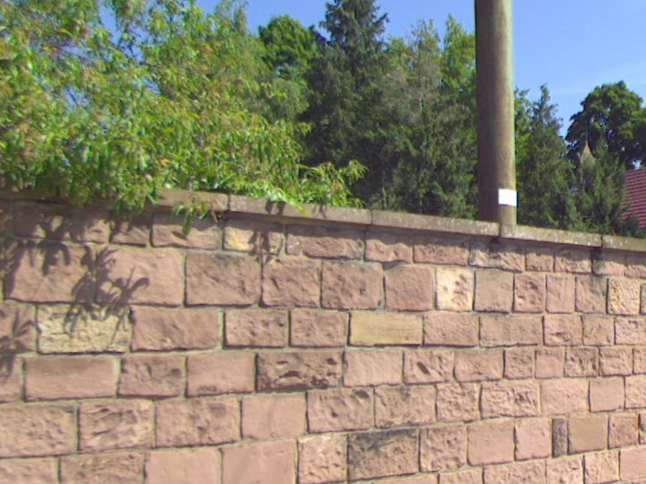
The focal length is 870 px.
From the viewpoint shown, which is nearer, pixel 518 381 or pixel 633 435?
pixel 518 381

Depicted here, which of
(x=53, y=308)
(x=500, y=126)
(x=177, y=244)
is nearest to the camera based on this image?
(x=53, y=308)

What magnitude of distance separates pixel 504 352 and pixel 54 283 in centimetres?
254

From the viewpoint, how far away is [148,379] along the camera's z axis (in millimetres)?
4182

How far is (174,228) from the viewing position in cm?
427

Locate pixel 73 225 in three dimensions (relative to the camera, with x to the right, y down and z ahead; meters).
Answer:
(-1.05, -0.06, 4.11)

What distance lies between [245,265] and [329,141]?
22874 millimetres

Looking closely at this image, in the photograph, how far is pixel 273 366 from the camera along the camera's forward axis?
4.43 m

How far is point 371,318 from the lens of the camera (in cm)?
476

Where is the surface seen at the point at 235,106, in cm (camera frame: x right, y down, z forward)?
(-54, -84, 605)

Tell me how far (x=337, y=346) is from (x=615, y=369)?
218 cm

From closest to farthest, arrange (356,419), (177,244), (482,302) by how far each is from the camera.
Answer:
(177,244) → (356,419) → (482,302)

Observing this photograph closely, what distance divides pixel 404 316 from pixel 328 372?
571 mm

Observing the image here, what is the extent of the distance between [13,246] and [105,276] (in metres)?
0.38

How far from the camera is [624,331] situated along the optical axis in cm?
575

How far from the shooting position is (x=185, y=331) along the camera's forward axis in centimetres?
426

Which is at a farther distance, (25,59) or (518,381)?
(518,381)

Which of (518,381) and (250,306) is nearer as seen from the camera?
(250,306)

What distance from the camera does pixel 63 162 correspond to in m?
3.84

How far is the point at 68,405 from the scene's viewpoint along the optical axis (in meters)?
3.99

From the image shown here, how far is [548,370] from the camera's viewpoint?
17.6ft

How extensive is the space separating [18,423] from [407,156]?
2175 cm

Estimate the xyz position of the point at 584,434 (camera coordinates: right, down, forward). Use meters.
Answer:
(1.71, 1.21, 5.49)
